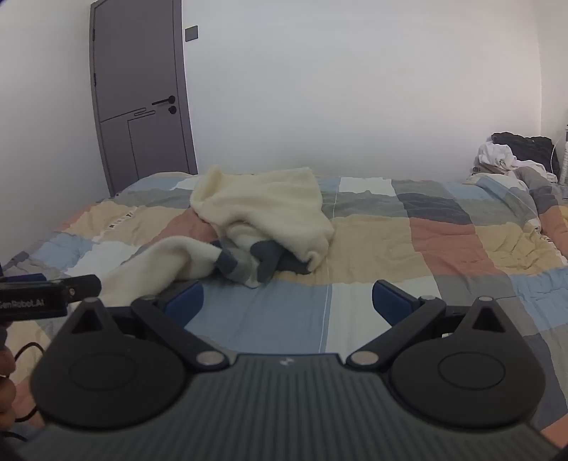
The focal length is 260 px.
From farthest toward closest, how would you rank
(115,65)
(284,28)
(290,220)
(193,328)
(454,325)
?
1. (115,65)
2. (284,28)
3. (290,220)
4. (193,328)
5. (454,325)

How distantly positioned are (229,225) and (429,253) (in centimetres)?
39.0

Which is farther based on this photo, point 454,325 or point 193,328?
point 193,328

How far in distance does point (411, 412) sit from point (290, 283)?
39.0 cm

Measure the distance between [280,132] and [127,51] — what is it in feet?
3.952

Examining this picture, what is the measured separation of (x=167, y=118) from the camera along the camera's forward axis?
54.57 inches

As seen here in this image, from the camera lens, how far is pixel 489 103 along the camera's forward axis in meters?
0.959

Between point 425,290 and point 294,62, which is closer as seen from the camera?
point 425,290

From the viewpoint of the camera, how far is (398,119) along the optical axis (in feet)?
3.749

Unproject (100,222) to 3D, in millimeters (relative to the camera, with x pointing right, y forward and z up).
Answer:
(-571, 668, -9)

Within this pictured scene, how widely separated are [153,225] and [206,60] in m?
1.043

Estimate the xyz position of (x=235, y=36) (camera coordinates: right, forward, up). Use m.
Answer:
(-0.265, 1.111, 0.954)

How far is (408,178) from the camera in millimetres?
1254

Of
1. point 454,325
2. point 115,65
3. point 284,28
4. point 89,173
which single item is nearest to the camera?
point 454,325

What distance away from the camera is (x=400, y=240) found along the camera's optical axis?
0.512 meters

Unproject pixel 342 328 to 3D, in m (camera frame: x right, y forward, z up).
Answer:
(0.075, 0.327, -0.145)

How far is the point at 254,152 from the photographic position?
4.523 ft

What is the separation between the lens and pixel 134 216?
70.4 centimetres

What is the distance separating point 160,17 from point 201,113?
73.0cm

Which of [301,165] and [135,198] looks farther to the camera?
[301,165]

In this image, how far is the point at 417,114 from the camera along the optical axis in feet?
3.633

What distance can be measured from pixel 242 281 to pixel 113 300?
0.215 m

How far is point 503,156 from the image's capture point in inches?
34.21
